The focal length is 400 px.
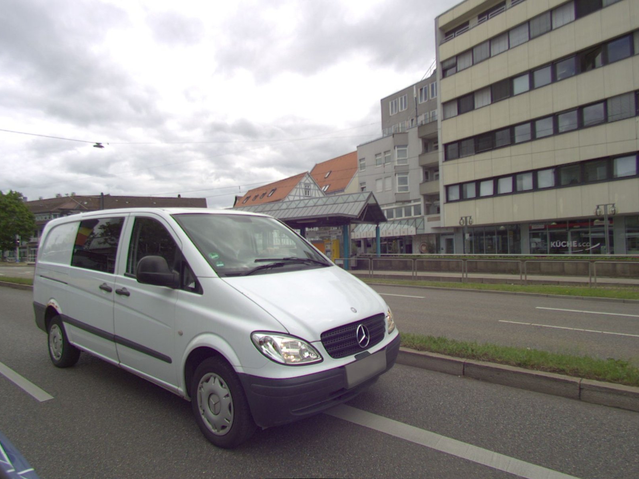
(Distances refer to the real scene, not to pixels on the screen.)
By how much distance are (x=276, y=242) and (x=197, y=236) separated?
1143mm

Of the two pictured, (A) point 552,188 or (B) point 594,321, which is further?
(A) point 552,188

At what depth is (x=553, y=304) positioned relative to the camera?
441 inches

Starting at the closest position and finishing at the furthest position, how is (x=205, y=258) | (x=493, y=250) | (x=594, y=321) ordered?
1. (x=205, y=258)
2. (x=594, y=321)
3. (x=493, y=250)

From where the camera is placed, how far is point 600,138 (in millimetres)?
27355

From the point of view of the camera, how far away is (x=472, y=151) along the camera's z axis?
1398 inches

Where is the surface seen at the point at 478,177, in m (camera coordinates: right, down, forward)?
(13.62, -5.15, 34.64)

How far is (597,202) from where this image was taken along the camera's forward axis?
90.1 feet

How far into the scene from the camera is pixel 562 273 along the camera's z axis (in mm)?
19591

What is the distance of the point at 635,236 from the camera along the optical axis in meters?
29.5

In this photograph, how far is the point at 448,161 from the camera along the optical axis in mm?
37355

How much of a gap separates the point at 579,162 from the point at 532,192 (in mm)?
3696

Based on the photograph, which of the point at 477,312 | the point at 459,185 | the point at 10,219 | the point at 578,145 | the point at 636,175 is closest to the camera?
the point at 477,312

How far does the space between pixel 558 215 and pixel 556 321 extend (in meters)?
24.8

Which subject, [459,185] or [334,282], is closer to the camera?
[334,282]

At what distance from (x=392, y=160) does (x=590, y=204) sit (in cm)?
2048

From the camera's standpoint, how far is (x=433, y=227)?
130 ft

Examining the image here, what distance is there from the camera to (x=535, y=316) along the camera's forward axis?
890cm

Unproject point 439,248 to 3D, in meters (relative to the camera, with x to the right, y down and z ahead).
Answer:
(12.28, 0.88, 41.39)

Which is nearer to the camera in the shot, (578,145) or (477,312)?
(477,312)

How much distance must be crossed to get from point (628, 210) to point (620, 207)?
45 centimetres

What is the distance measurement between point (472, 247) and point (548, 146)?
38.7ft

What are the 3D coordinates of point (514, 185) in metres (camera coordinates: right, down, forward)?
(15.61, -4.25, 32.43)
